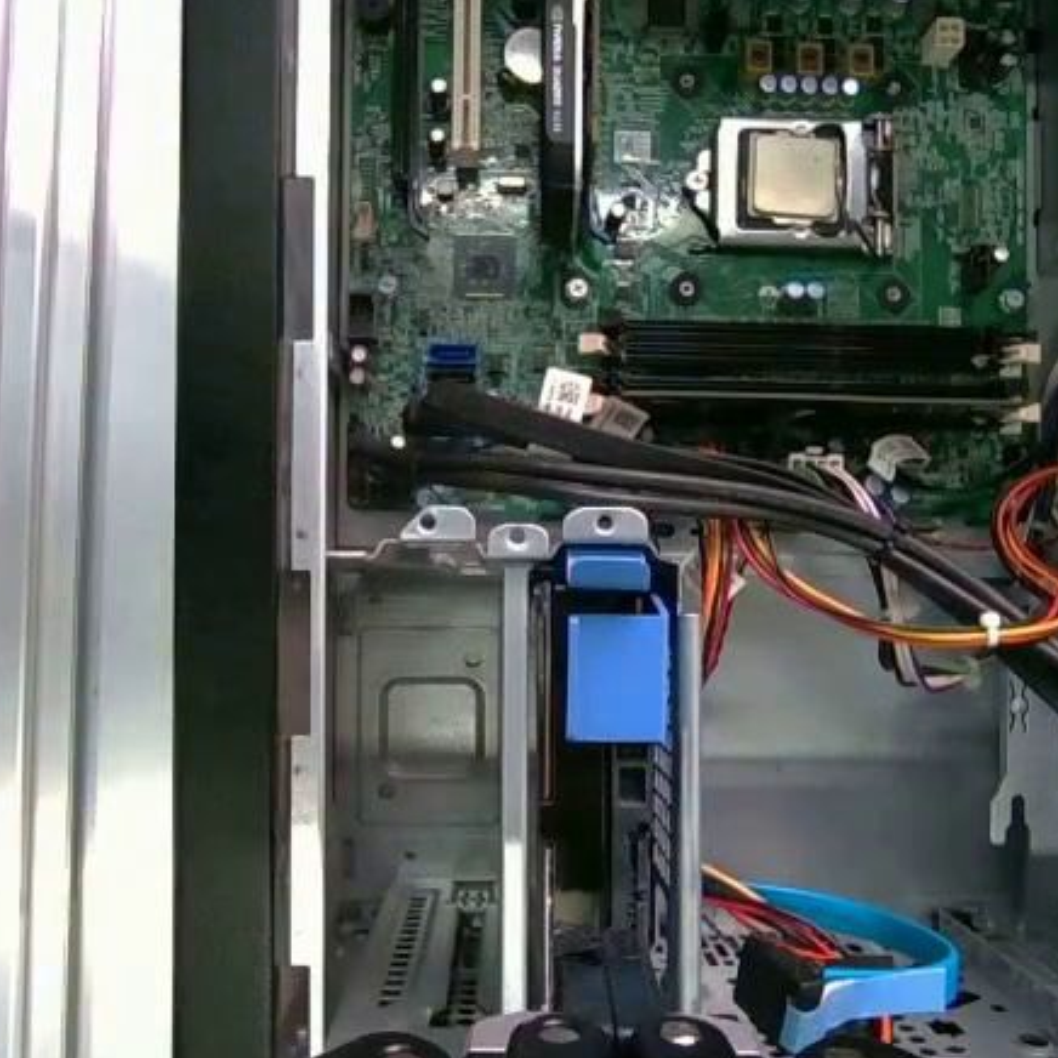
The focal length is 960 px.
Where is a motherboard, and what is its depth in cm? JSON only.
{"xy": [697, 219], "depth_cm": 34.0}
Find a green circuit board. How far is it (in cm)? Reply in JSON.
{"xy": [670, 81], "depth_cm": 34.0}
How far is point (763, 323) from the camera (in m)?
0.33
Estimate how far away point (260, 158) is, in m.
0.18
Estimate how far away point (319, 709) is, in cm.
18.5
